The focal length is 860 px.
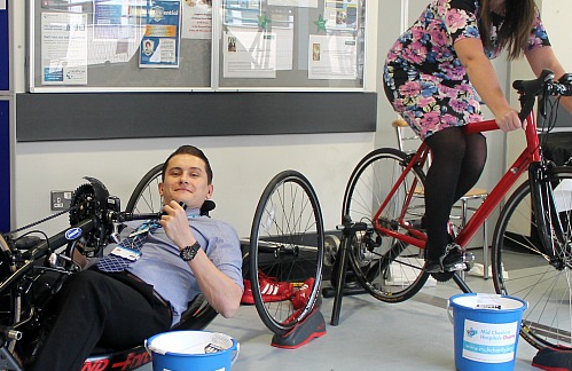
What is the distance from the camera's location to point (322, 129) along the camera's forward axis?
14.1ft

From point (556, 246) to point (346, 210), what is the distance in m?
1.15

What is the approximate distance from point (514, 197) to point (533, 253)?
233 centimetres

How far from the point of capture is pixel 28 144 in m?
3.54

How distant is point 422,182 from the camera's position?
3840mm

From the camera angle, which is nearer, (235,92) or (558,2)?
(235,92)

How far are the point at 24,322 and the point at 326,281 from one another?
217 centimetres

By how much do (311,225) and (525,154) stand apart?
134cm

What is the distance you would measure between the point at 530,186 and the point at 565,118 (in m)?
2.60

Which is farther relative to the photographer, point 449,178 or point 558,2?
point 558,2

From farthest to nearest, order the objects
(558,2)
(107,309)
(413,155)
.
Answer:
1. (558,2)
2. (413,155)
3. (107,309)

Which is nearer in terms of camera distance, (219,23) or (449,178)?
(449,178)

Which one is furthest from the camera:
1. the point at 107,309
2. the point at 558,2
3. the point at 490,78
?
the point at 558,2

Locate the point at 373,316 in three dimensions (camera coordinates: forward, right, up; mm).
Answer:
(3792, 381, -576)

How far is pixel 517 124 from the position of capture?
2986 mm

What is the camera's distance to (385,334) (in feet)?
11.5

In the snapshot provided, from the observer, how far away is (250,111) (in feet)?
13.4

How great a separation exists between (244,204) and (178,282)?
4.66ft

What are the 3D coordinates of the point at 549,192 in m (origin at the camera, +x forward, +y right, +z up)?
(3.15, 0.95, -0.03)

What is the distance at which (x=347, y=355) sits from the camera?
324 centimetres

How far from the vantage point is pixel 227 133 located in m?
4.02

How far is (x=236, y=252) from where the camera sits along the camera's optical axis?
9.18 ft

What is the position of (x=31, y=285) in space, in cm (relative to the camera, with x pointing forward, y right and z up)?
(243, -73, -29)
